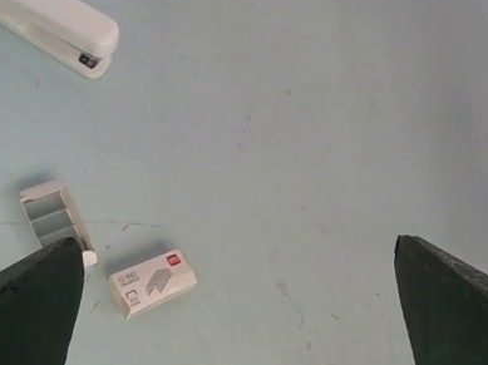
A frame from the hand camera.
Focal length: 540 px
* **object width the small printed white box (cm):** 3
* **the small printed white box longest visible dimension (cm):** 6
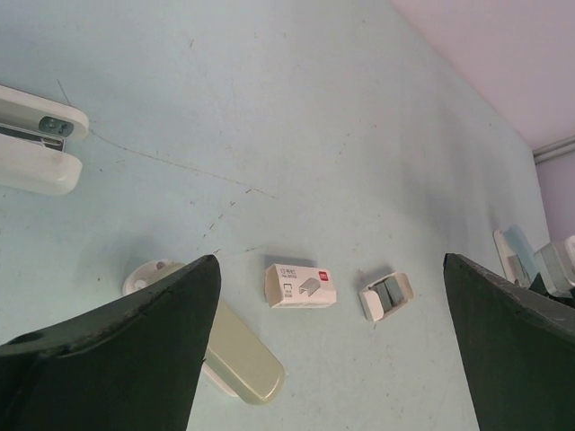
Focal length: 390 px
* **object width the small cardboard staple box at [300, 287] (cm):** 3
